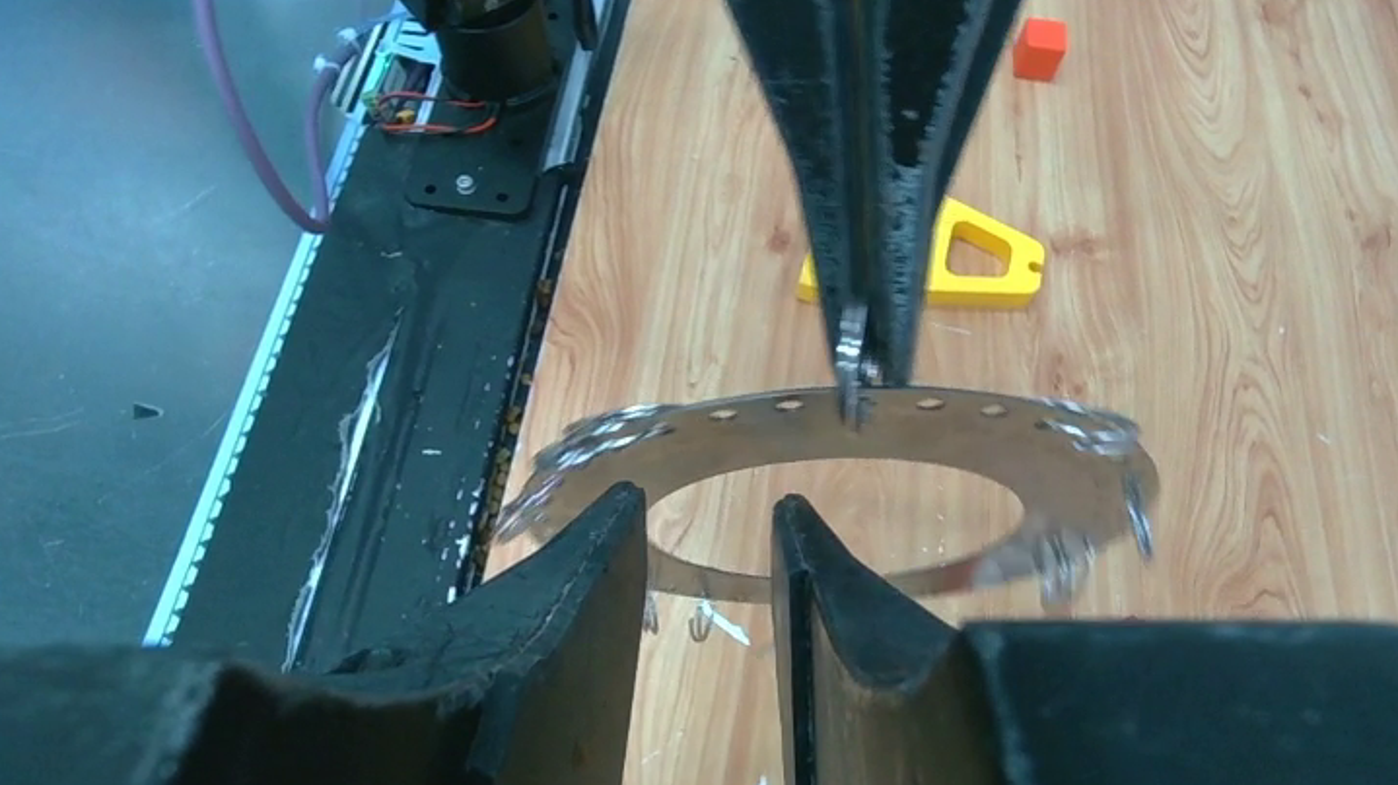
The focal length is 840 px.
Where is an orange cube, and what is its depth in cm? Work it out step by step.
Pixel: (1043, 39)
Endpoints: (1040, 18), (1040, 80)
Span in the image = 80 - 18 = 62 px
True span ~ 3.6 cm
Distance from the camera = focal length * true span / span in the image = 840 * 3.6 / 62 = 48.8 cm
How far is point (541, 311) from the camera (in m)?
0.441
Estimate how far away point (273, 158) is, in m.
0.470
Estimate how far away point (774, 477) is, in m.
0.410
